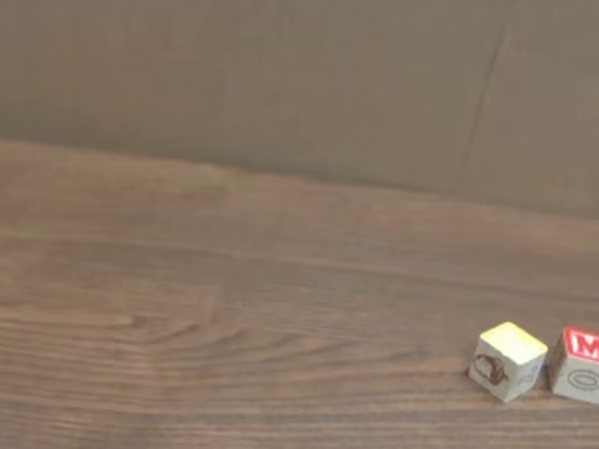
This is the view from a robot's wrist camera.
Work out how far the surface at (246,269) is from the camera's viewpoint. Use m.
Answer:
0.46 metres
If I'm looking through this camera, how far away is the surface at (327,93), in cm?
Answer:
60 centimetres
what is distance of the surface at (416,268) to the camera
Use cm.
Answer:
49 centimetres
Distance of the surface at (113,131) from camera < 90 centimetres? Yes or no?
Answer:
yes
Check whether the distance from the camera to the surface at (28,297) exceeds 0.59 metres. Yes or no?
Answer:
no
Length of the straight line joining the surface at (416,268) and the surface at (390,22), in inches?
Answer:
9 inches
